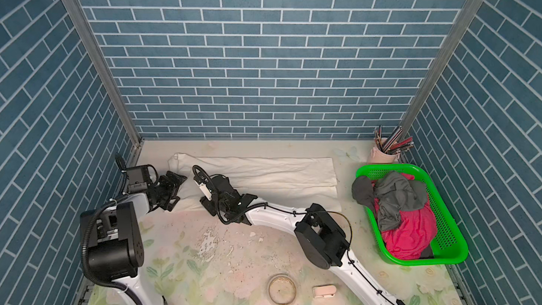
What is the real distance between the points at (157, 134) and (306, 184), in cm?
71.2
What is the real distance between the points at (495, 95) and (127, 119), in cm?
127.6
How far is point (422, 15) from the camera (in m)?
0.867
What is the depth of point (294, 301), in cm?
80.3
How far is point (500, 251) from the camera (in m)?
0.749
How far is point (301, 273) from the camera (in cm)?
86.4
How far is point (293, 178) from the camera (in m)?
1.092
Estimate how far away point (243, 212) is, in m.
0.747
